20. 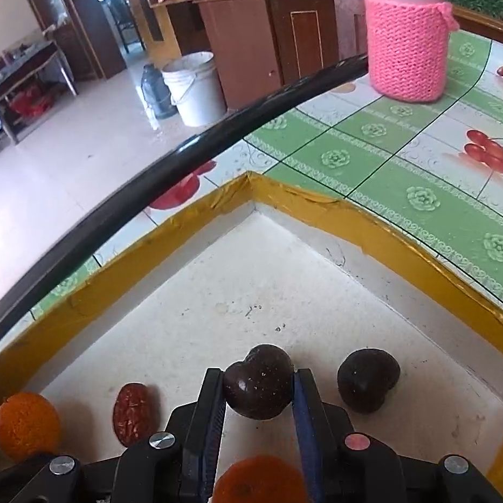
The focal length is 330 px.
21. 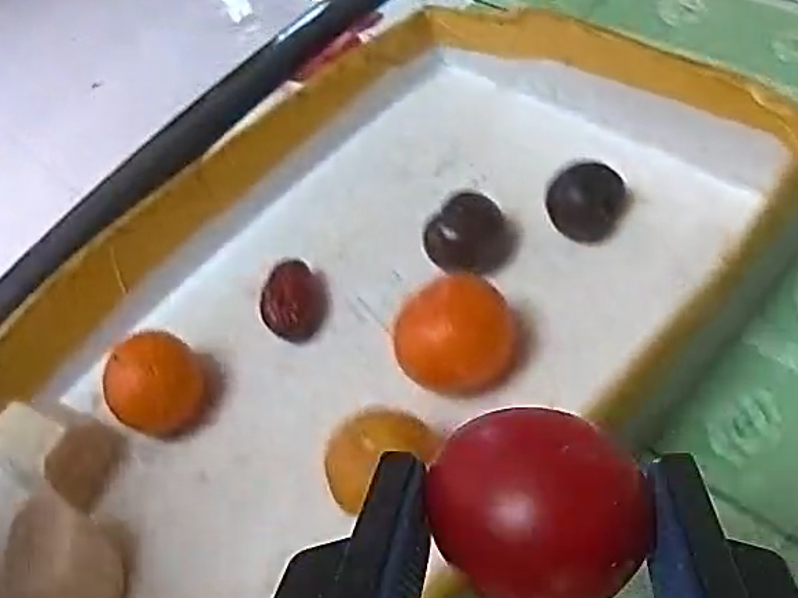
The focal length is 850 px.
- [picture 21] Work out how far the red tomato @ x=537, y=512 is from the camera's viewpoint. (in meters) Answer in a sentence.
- The photo places the red tomato @ x=537, y=512 at a depth of 0.103 m.
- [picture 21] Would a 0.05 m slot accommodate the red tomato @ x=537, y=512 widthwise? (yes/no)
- yes
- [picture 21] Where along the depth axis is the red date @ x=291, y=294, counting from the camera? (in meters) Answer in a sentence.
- The distance between the lens and the red date @ x=291, y=294 is 0.271 m.
